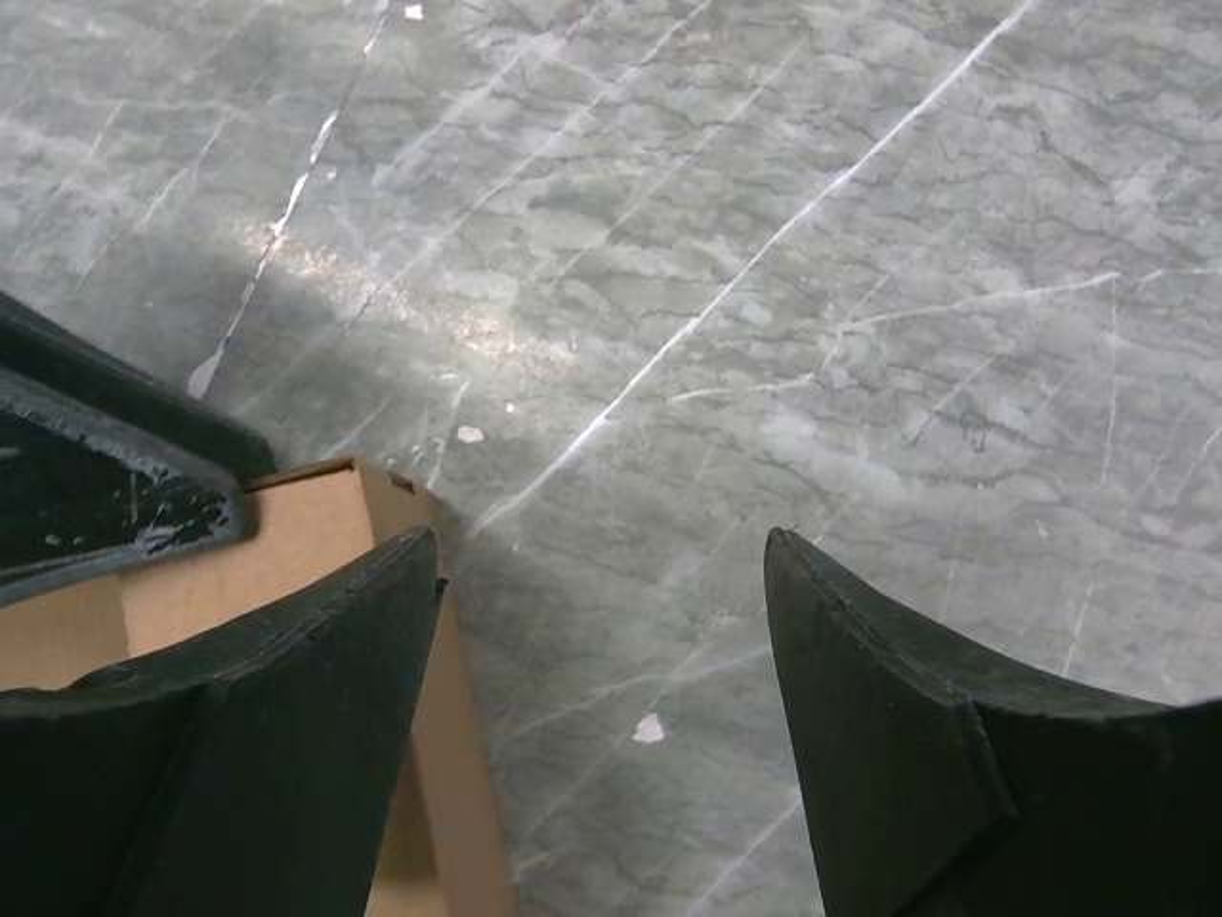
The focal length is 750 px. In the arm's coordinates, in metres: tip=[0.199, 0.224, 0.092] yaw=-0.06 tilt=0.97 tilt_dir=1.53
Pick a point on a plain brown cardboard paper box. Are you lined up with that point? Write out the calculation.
Plain brown cardboard paper box: at (90, 625)
Going straight down, the gripper lands at: (616, 539)
Gap right in the image ≈ -0.160 m
Gap up in the image ≈ -0.027 m
Image right, in the arm's axes = (cos(yaw), sin(yaw)) = (cos(-0.06), sin(-0.06)) = (0.998, -0.060)
Image up, in the arm's axes = (-sin(yaw), cos(yaw)) = (0.060, 0.998)
Move = gap right × image right + gap up × image up = -0.160 × (0.998, -0.060) + (-0.027) × (0.060, 0.998) = (-0.161, -0.017) m
New position = tip + move = (0.199, 0.224) + (-0.161, -0.017) = (0.038, 0.207) m
Distance to move = √((-0.161)² + (-0.017)²) = 0.162 m
Lined up (within 0.02 m)? 0.162 ≥ 0.02, so no
